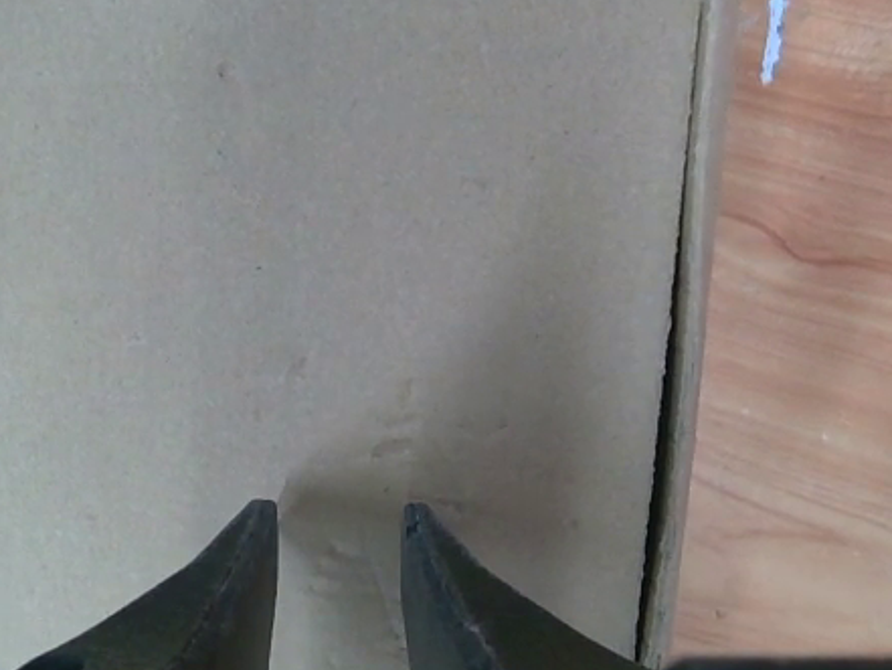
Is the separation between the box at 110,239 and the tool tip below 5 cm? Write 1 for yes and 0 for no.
0
